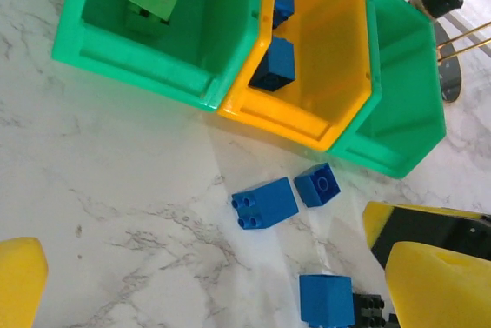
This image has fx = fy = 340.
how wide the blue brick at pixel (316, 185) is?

It's about 3.6 centimetres across.

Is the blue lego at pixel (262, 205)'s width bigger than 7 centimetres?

nope

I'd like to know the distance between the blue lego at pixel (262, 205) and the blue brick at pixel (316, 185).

Roughly 7.7 centimetres.

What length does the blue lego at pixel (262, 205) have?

I'd guess 4.9 centimetres.

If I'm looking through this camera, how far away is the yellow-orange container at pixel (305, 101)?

Depth: 34.5 centimetres.

